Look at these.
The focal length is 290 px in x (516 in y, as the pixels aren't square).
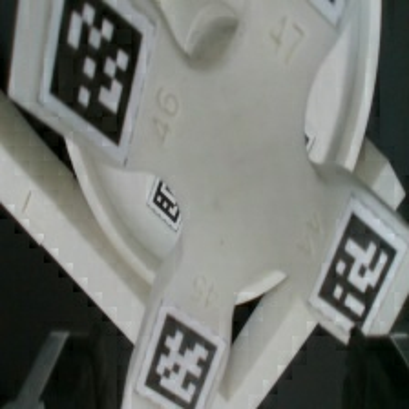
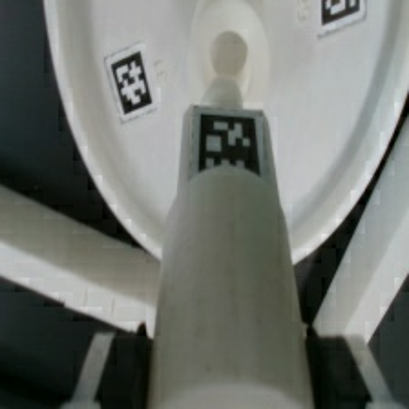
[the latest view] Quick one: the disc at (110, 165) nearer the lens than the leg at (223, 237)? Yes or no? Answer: no
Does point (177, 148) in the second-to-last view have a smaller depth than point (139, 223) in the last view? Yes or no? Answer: yes
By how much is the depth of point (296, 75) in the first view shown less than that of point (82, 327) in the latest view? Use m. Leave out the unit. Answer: 0.189
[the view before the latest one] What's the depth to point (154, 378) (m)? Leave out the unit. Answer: 0.107
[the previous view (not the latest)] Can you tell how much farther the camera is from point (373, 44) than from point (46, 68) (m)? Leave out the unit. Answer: 0.108
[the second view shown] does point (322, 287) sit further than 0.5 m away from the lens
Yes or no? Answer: no
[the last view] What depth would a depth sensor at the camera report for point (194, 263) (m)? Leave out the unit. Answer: 0.077
